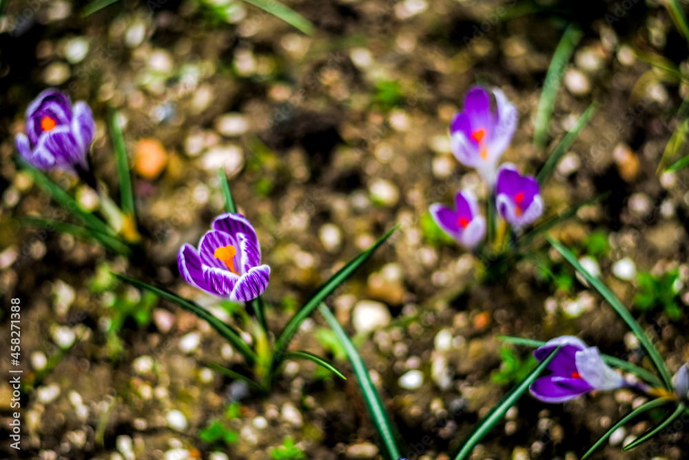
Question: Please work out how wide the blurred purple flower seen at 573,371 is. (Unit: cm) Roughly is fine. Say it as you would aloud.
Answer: Three centimetres.

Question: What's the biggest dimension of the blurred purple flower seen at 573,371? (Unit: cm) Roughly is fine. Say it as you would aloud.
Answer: Four centimetres.

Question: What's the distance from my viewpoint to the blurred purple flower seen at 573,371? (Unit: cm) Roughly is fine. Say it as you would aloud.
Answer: Thirty-two centimetres.

